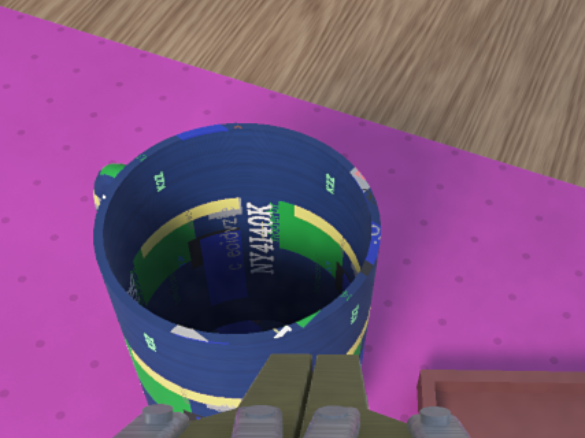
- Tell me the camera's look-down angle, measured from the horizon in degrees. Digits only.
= 50
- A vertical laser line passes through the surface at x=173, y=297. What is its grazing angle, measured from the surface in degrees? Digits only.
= 1
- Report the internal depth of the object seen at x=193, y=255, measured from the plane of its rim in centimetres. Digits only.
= 11
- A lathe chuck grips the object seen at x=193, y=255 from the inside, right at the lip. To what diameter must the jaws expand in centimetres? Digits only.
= 8
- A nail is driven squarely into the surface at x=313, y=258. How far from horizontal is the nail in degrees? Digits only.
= 1
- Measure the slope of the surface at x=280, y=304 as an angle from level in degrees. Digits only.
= 89
